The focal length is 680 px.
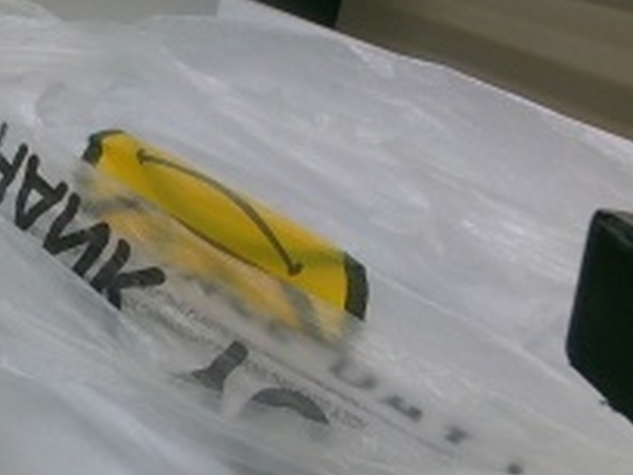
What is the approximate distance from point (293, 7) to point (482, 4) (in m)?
0.415

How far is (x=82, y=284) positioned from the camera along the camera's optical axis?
22.3 centimetres

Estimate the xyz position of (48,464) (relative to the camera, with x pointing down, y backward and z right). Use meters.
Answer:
(0.063, -0.182, -0.074)

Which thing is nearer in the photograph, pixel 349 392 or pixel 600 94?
pixel 349 392

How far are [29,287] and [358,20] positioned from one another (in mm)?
1625

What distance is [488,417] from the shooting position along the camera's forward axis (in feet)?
0.673

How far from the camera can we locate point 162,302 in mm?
218

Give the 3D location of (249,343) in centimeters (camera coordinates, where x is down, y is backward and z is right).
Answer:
(3.3, -21.4, -2.2)

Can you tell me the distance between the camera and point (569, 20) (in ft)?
4.808

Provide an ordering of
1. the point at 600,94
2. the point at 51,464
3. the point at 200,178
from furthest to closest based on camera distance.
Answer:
1. the point at 600,94
2. the point at 200,178
3. the point at 51,464

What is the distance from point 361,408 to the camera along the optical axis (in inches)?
8.10

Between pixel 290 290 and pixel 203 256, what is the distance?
1.22 inches

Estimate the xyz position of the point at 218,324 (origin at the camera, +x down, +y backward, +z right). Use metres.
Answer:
(0.028, -0.217, -0.032)

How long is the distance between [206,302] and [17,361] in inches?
2.54

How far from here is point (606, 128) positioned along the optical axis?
1.507 m

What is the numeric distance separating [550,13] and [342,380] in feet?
4.742

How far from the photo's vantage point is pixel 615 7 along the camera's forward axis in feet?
4.631

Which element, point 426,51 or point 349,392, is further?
point 426,51

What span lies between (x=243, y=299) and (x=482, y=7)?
4.881 feet

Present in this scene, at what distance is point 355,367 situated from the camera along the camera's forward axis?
21.0 cm

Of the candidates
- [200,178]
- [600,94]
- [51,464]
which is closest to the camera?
[51,464]

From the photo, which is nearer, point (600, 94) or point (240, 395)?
point (240, 395)

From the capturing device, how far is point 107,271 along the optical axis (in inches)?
8.67
